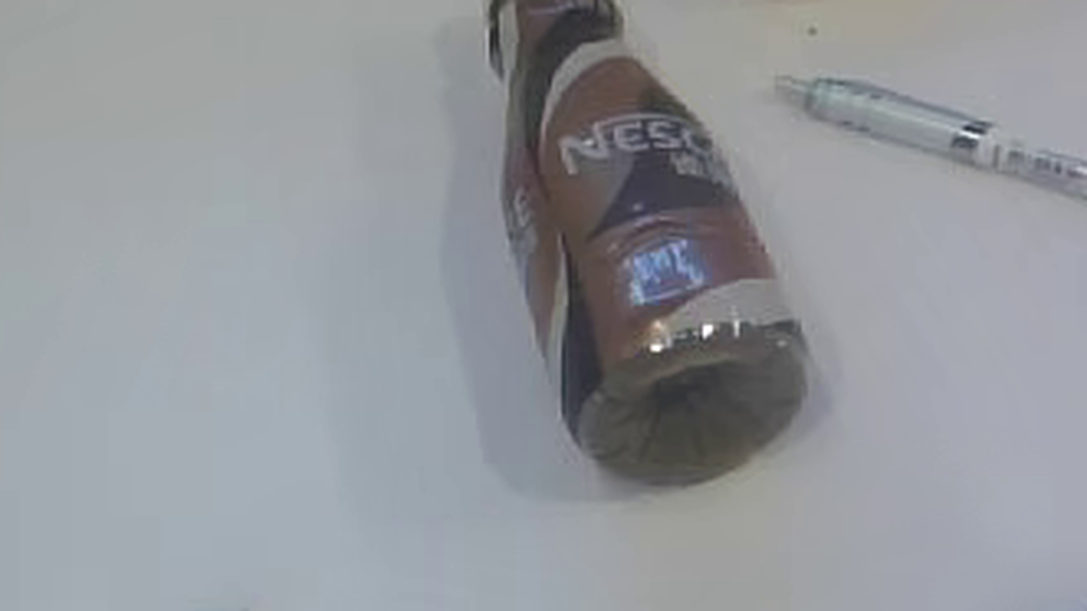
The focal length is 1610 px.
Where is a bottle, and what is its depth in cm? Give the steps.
Location: (674, 349)
Edges: (514, 254), (735, 180)
Size in the image = √((735 − 514)² + (254 − 180)²) = 233 px
Physical size ≈ 5.5 cm
Depth = focal length × physical size ÷ size in the image = 1610 × 5.5 ÷ 233 = 38.0 cm
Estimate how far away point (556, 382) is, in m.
0.366
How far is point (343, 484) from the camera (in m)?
0.393
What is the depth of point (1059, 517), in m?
0.377
